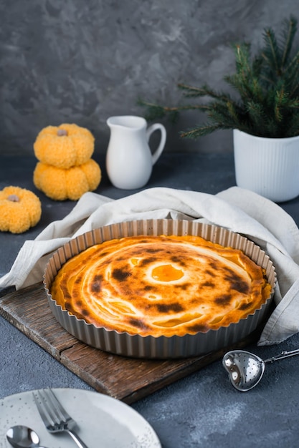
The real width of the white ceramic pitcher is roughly 0.08m.
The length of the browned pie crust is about 0.26m.
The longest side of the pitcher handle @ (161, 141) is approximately 0.07m.
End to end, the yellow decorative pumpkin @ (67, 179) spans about 0.10m.
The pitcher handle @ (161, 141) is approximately 0.03m in width.
